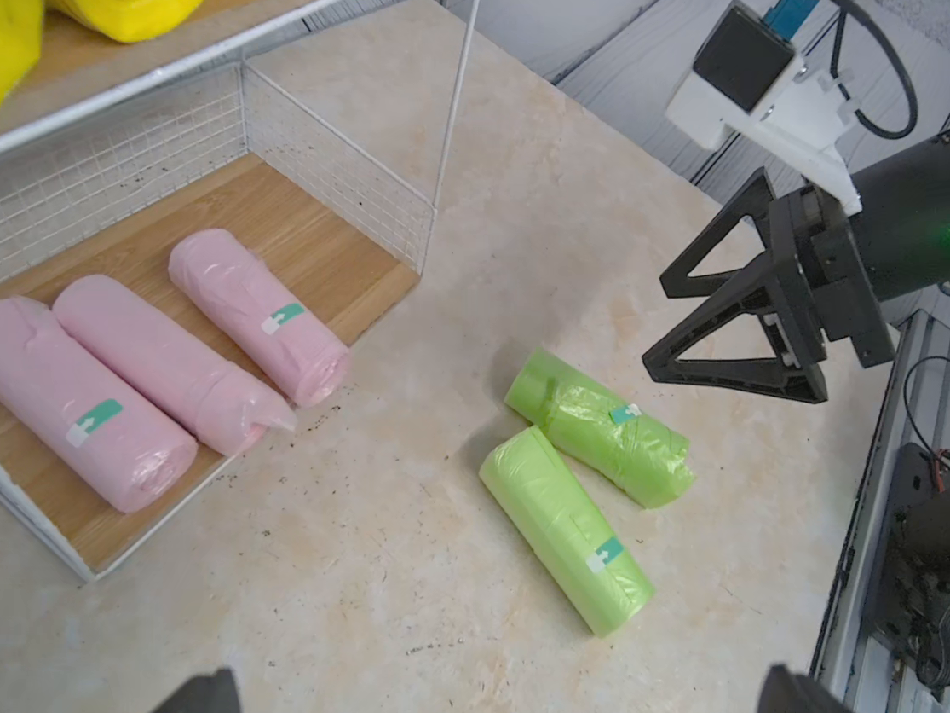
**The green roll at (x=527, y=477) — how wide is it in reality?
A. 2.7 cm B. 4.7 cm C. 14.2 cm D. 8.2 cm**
B

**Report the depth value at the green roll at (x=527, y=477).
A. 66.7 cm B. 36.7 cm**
B

